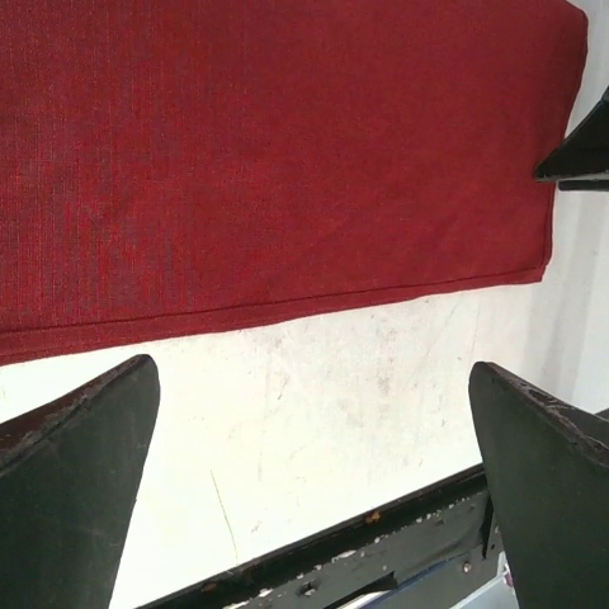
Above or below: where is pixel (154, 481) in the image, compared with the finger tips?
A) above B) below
B) below
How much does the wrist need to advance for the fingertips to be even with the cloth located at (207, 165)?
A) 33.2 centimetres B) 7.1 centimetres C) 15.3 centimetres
C) 15.3 centimetres
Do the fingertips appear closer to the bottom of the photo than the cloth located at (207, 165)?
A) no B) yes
B) yes
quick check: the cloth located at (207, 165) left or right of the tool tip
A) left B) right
A) left
